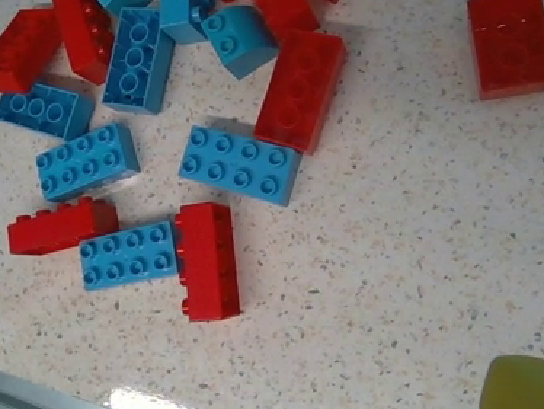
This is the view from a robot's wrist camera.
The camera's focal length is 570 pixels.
### Which direction, right or left as seen in the image, should the red lego at (512, 48) be nudged to get it farther from the blue brick at (250, 168)?
1. left
2. right
2

### To separate the red lego at (512, 48) from the gripper, is it good advice to move the red lego at (512, 48) toward the camera image's left?
1. no
2. yes
1

### If fog creeps into the image from the bottom edge, which of the red lego at (512, 48) or the blue brick at (250, 168) is swallowed first?
1. the red lego
2. the blue brick
2

